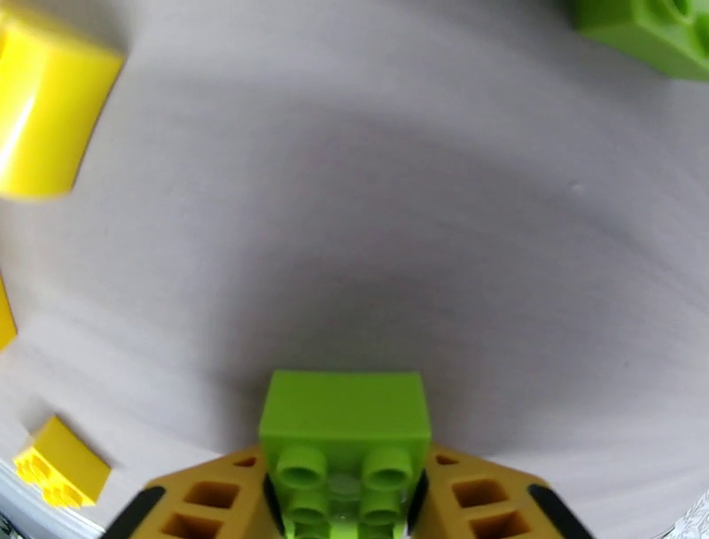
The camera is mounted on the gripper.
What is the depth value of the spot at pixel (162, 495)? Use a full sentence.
Judging by eye, the spot at pixel (162, 495) is 5.7 cm from the camera.
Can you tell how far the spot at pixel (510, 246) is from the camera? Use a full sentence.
In camera coordinates, the spot at pixel (510, 246) has a depth of 6.5 cm.
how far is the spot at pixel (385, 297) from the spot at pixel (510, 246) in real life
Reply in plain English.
Straight-line distance, the spot at pixel (510, 246) to the spot at pixel (385, 297): 2.5 cm.
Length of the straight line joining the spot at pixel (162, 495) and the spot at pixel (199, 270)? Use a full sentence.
Measured in 3D, the distance from the spot at pixel (162, 495) to the spot at pixel (199, 270) is 4.7 cm.
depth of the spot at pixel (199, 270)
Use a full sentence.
The scene depth at the spot at pixel (199, 270) is 6.8 cm.
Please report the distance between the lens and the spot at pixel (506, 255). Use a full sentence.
The distance from the camera to the spot at pixel (506, 255) is 6.5 cm.
